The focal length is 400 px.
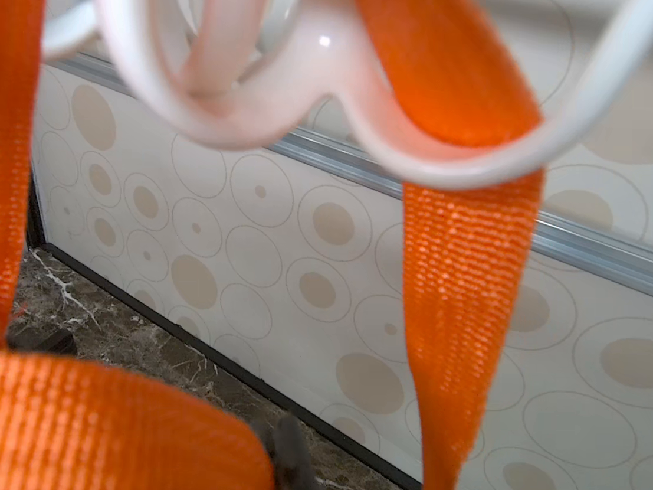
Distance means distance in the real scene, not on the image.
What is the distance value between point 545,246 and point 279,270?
34.0 centimetres

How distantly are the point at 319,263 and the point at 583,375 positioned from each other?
31.6 cm

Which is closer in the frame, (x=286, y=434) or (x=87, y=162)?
(x=286, y=434)

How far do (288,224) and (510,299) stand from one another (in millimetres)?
481

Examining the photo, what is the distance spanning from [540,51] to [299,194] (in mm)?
288

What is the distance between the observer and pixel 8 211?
0.229ft

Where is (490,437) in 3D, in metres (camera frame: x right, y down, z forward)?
(0.210, 0.234, 0.576)

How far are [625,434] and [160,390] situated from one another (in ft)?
1.912

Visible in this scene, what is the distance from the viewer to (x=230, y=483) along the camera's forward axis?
0.064 m

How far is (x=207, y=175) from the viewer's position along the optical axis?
0.570 metres

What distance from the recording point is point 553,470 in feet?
1.828

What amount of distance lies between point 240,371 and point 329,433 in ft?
0.586

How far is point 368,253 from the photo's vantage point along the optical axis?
1.717ft

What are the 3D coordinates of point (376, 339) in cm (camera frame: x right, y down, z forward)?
(6.5, 12.1, 58.3)

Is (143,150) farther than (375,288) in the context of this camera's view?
Yes

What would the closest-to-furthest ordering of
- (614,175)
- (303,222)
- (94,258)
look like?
1. (614,175)
2. (303,222)
3. (94,258)

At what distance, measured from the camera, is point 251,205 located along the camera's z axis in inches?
22.16

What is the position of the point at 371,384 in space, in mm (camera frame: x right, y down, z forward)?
(63, 193, 625)

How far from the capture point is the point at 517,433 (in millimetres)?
555

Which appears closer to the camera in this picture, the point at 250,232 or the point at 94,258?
the point at 250,232

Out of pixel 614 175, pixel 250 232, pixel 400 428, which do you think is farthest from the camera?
pixel 400 428

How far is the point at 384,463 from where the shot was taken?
0.660m

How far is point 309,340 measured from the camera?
2.098 ft
